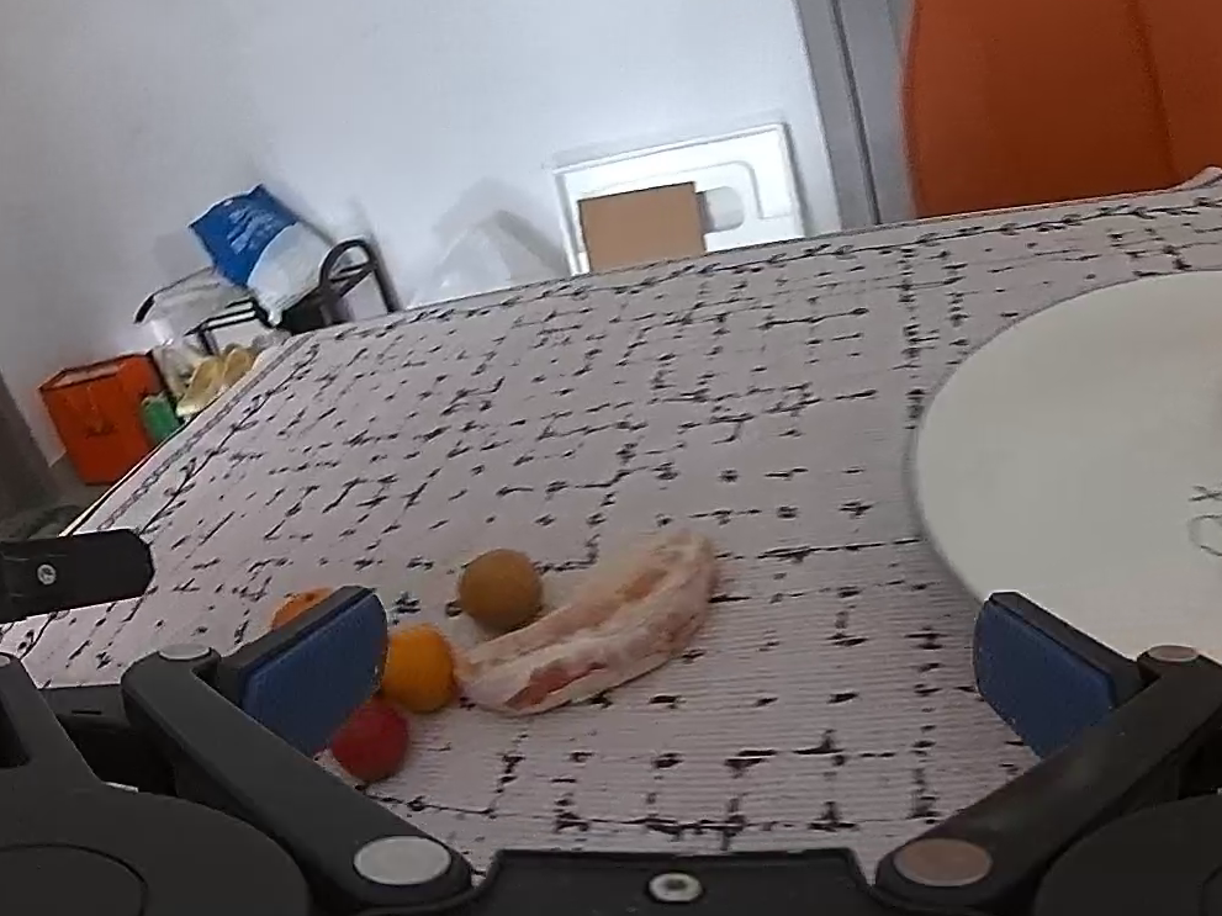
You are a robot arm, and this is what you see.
After rotating this photo by 180 degrees, is the red tomato at (x=373, y=741) to the left or right of the peeled citrus segment? Answer: right
To centre the white plate at (x=1082, y=427) in the next shot, should the wrist yaw right or left? Answer: right
A cursor meant for the peeled citrus segment was placed on the red tomato at (x=373, y=741) by mistake. Which direction, as seen in this photo, corrects it: right or left? Answer: right
